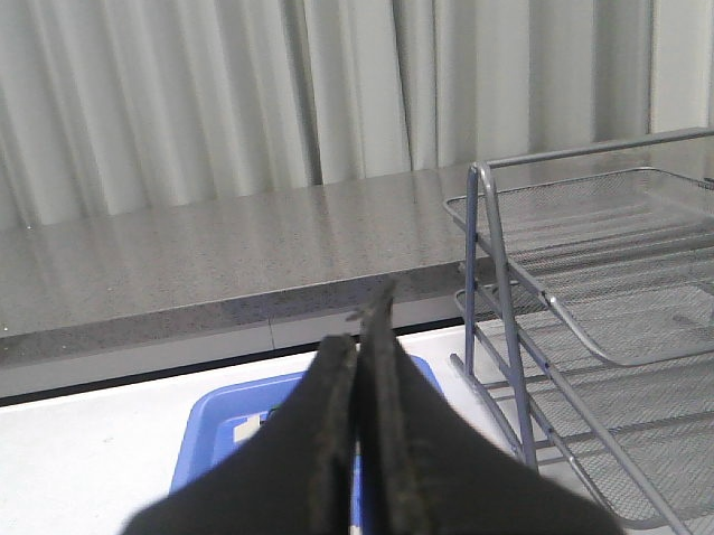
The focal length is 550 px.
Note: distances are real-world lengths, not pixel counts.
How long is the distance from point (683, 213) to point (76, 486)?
0.696m

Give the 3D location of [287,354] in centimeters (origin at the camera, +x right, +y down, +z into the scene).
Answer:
(-9.5, 11.8, 75.3)

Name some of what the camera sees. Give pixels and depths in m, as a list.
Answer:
- blue tray [212, 447]: 0.572 m

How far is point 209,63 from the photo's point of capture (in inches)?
44.21

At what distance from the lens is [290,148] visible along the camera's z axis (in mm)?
1210

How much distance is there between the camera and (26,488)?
558 mm

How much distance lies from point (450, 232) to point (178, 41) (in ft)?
2.319

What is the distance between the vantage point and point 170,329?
2.324 ft

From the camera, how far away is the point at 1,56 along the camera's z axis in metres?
1.077

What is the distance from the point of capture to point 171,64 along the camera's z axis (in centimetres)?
111.6

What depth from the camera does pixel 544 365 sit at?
41.0 centimetres

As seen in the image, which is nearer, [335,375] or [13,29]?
[335,375]

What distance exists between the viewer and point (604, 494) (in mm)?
443

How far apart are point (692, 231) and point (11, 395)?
0.832 meters

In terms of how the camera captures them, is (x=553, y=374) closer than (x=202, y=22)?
Yes

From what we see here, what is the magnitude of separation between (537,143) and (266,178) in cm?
65.0

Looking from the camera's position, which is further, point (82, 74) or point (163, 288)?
point (82, 74)

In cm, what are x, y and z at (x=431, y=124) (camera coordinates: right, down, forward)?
(16.8, -32.3, 122.8)
